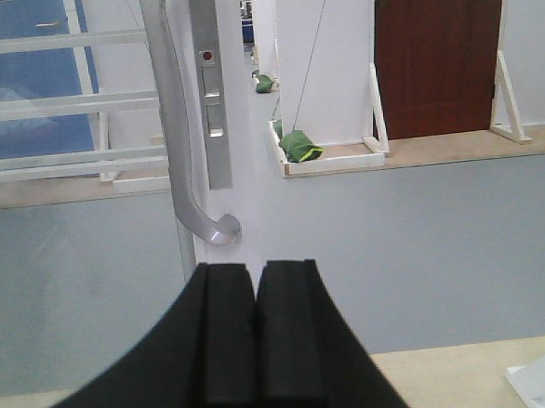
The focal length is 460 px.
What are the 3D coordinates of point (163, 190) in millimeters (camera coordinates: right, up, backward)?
(-126, 15, -523)

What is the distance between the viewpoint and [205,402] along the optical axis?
3.01 inches

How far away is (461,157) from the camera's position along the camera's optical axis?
3.02 meters

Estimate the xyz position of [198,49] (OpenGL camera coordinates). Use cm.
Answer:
(-7.7, 16.1, -46.7)

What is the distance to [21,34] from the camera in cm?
46.1

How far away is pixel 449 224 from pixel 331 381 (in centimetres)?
230.0

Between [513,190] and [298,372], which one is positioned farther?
[513,190]

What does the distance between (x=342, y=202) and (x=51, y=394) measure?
2.04 meters

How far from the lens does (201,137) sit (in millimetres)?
503

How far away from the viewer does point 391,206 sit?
2.45 m

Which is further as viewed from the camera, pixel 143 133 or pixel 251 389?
pixel 143 133

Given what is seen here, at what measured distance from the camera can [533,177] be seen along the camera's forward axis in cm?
264.5

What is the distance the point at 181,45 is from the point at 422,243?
5.936 ft

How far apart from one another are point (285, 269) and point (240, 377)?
0.03 m

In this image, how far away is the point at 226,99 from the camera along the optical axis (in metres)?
0.49

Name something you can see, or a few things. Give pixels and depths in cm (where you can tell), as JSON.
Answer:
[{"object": "thin horizontal bars", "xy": [56, 104], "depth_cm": 48.9}, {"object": "metal lock plate", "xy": [209, 76], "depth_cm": 48.0}, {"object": "dark red door", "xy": [438, 54]}, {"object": "curved grey handle", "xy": [174, 113], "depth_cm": 43.8}]

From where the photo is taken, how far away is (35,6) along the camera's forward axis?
1.471 ft

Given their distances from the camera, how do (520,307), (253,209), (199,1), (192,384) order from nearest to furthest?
(192,384), (199,1), (253,209), (520,307)
